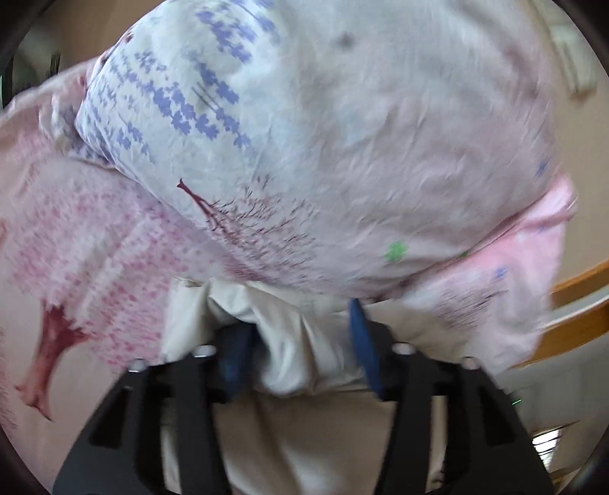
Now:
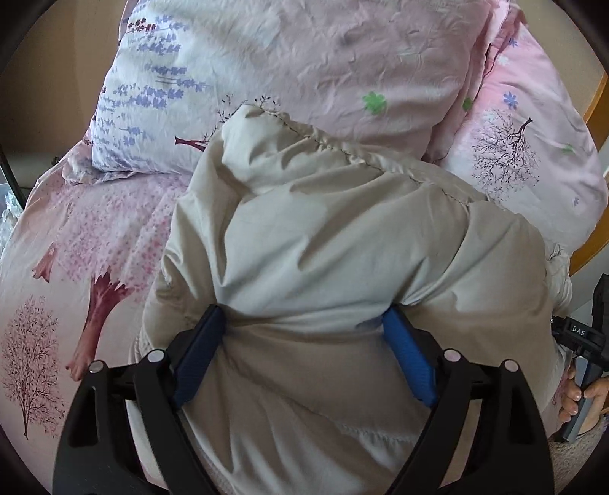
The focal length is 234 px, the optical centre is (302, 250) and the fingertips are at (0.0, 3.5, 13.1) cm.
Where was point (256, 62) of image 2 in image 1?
[324, 158]
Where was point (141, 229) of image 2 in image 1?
[106, 260]
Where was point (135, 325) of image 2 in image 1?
[91, 375]
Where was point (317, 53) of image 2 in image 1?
[388, 186]
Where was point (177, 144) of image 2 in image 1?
[179, 187]
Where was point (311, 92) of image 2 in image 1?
[352, 220]
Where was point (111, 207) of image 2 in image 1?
[77, 204]
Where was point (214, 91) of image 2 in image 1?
[254, 161]
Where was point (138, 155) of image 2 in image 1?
[127, 164]
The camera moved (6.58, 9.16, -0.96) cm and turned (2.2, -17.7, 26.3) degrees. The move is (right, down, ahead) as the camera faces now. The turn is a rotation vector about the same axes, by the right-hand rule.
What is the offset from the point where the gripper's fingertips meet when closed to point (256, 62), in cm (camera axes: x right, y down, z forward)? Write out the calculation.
Match in image 1: (324, 158)
Lens distortion: too large to triangulate
Estimated depth ≈ 14.2 cm
Right of the camera ≈ -3.8 cm
Down from the camera ≈ -15.3 cm
From the fingertips = (right, down, depth) - fingertips = (-3.8, -15.3, 14.2) - (0.0, 3.5, 13.1) = (-3.8, -18.8, 1.1) cm
Between the fingers? no
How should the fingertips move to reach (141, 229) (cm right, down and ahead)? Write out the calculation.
Match in image 1: (106, 260)
Lens distortion: too large to triangulate
Estimated depth ≈ 18.1 cm
Right of the camera ≈ -15.1 cm
Down from the camera ≈ -2.0 cm
From the fingertips = (right, down, depth) - fingertips = (-15.1, -2.0, 18.1) - (0.0, 3.5, 13.1) = (-15.1, -5.5, 5.0) cm
Between the fingers? no
